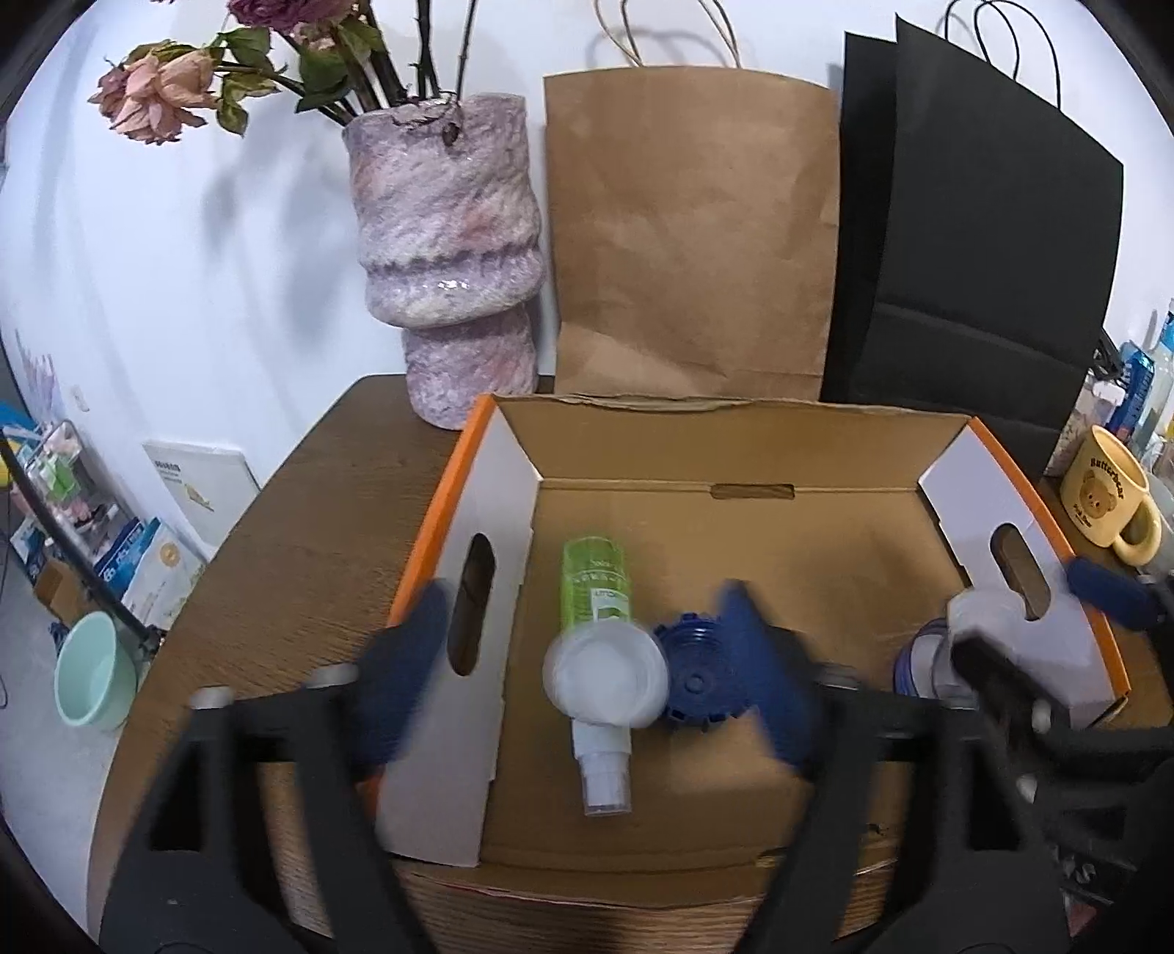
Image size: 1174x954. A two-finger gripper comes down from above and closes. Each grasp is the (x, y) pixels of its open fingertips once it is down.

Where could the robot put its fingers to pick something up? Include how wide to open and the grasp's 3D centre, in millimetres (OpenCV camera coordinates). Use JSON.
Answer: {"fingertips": [[528, 734], [691, 723]], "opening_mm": 65, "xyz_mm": [10, 104, 154]}

